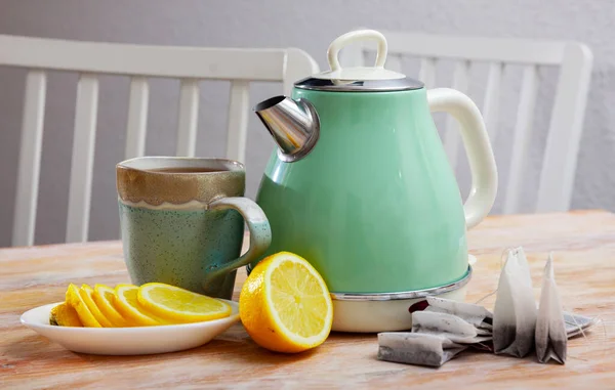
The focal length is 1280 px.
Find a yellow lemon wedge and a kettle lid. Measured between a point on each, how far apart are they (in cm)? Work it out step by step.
Yellow lemon wedge: at (286, 304), depth: about 92.9 cm
Kettle lid: at (359, 73), depth: about 100.8 cm
Gap across the image: about 18.4 cm
Depth gap = 100.8 - 92.9 = 7.9 cm
Total distance = sqrt(gap across the image^2 + depth gap^2) = sqrt(18.4^2 + 7.9^2) = 20.0 cm
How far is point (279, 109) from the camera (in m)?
0.98
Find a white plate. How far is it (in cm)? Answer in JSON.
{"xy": [129, 335], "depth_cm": 91.2}
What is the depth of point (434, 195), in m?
0.99
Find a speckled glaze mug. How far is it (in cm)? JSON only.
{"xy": [188, 222], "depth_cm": 98.9}
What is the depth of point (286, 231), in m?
0.99
